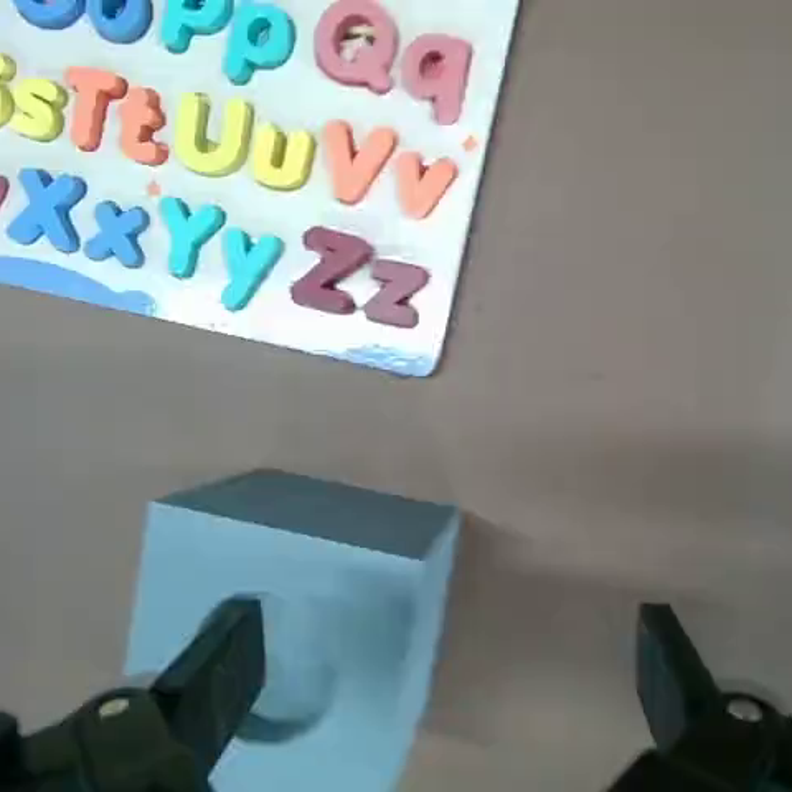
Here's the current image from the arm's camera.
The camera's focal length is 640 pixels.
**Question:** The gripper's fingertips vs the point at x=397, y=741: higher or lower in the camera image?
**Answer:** Higher.

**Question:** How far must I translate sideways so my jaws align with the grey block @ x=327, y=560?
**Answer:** Left: 4.2 cm.

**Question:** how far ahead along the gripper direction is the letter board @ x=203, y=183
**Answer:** 12.9 cm.

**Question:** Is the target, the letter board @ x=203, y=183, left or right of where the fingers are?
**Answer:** Left.

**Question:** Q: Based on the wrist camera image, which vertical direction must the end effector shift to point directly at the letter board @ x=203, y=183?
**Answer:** Up.

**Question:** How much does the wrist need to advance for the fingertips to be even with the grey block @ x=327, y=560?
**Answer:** 4.0 cm.

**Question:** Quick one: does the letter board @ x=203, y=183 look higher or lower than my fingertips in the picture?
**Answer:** Higher.

